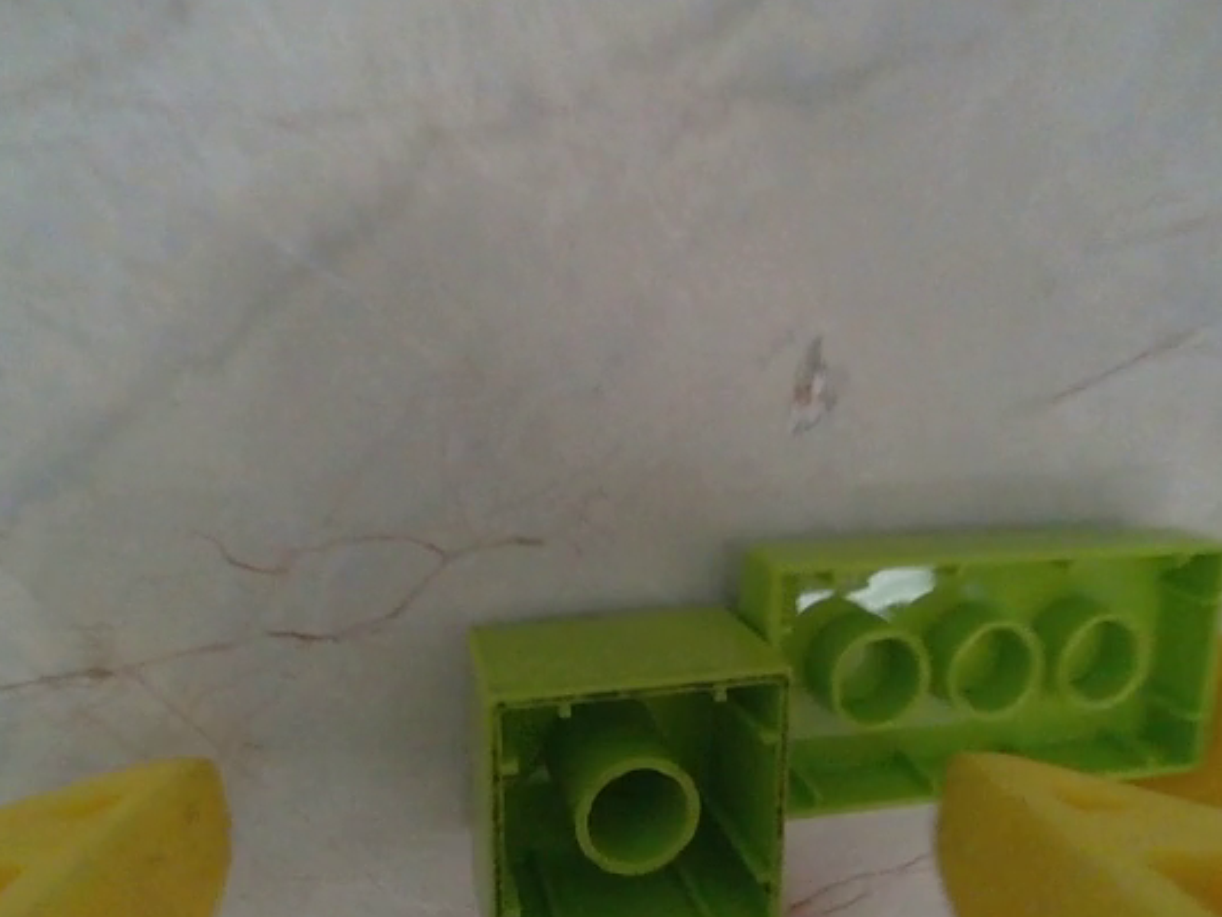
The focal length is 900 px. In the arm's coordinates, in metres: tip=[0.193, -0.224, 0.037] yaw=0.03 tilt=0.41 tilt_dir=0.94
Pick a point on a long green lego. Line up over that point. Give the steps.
Long green lego: at (998, 670)
Where the gripper would land: (579, 804)
Gap right in the picture ≈ 0.058 m
Gap up in the picture ≈ 0.005 m
Picture right, in the arm's axes = (cos(yaw), sin(yaw)) = (cos(0.03), sin(0.03)) = (1.000, 0.030)
Picture up, in the arm's axes = (-sin(yaw), cos(yaw)) = (-0.030, 1.000)
Move = gap right * picture right + gap up * picture up = 0.058 * (1.000, 0.030) + 0.005 * (-0.030, 1.000) = (0.058, 0.007) m
Goal = tip + move = (0.193, -0.224) + (0.058, 0.007) = (0.251, -0.217) m
Distance to move = sqrt(0.058^2 + 0.007^2) = 0.058 m
Lined up before the move (within 0.02 m)? 0.058 >= 0.02, so no
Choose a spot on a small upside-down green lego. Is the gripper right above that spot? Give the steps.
Small upside-down green lego: at (631, 817)
Where the gripper would land: (579, 804)
Gap right in the picture ≈ 0.007 m
Gap up in the picture ≈ -0.004 m
Picture right, in the arm's axes = (cos(yaw), sin(yaw)) = (cos(0.03), sin(0.03)) = (1.000, 0.030)
Picture up, in the arm's axes = (-sin(yaw), cos(yaw)) = (-0.030, 1.000)
Move = gap right * picture right + gap up * picture up = 0.007 * (1.000, 0.030) + (-0.004) * (-0.030, 1.000) = (0.007, -0.004) m
Goal = tip + move = (0.193, -0.224) + (0.007, -0.004) = (0.200, -0.228) m
Distance to move = sqrt(0.007^2 + (-0.004)^2) = 0.008 m
Lined up (within 0.02 m)? 0.008 < 0.02, so yes
